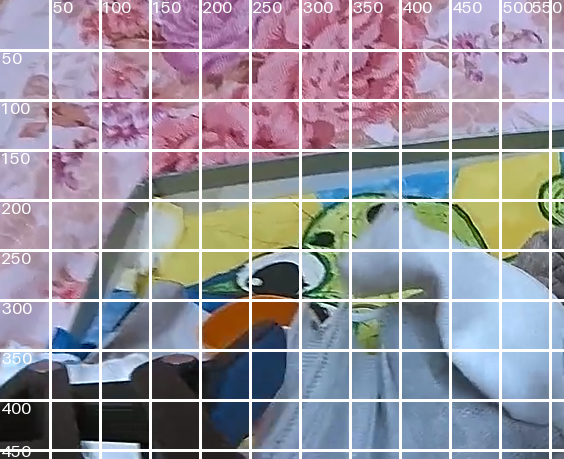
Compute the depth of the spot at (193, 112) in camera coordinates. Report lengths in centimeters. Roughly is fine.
46

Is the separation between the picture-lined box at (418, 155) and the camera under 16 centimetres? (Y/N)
N.

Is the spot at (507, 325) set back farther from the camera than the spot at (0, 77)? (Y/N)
N.

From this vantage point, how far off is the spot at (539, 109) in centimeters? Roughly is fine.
41

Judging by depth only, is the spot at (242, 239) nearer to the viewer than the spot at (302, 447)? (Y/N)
N.

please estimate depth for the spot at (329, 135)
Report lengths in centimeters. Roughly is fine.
44

